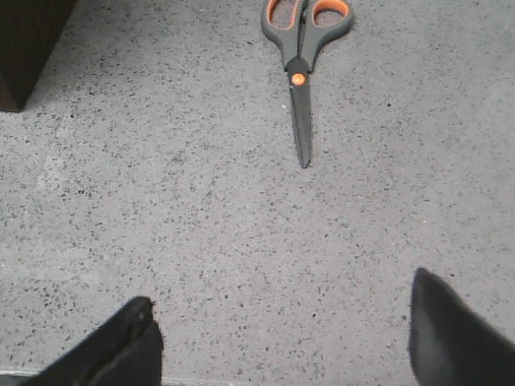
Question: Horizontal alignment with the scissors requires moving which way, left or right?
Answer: right

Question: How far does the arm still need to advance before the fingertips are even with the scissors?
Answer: around 325mm

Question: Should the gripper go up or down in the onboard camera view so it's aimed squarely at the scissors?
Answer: up

